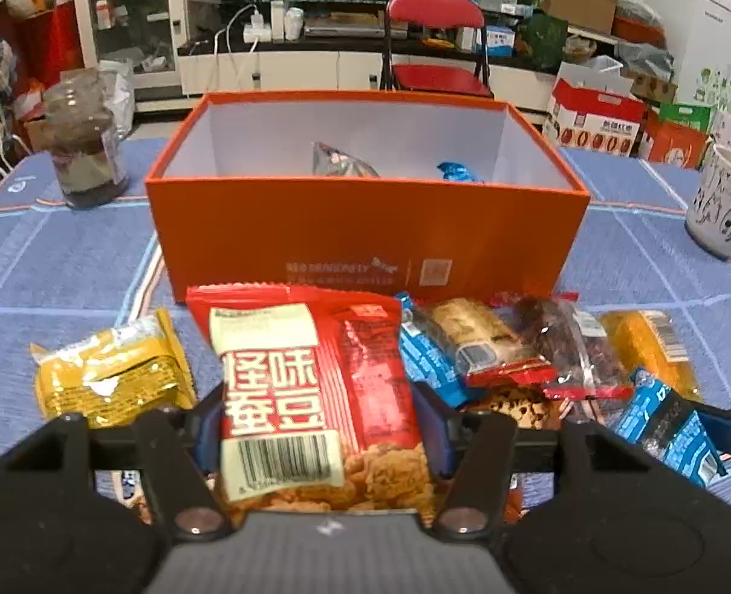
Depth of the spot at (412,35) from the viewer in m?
1.43 metres

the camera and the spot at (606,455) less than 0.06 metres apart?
no

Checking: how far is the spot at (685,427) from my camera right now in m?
0.15 metres

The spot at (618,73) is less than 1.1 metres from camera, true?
no

